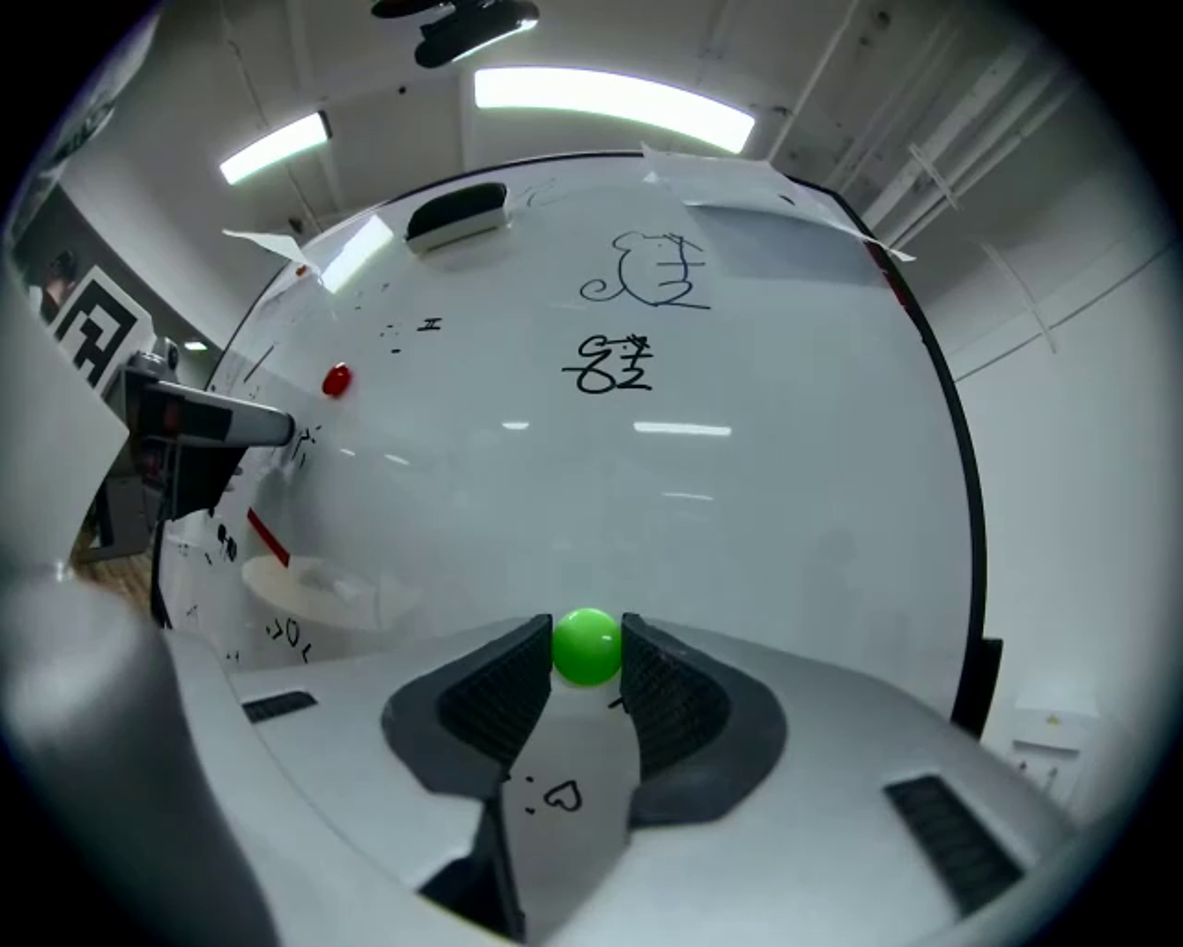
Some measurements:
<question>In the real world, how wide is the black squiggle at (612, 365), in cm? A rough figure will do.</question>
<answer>about 4 centimetres</answer>
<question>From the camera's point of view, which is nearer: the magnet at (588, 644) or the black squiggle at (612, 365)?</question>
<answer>the magnet</answer>
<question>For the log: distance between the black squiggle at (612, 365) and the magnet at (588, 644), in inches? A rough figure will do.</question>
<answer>about 6 inches</answer>
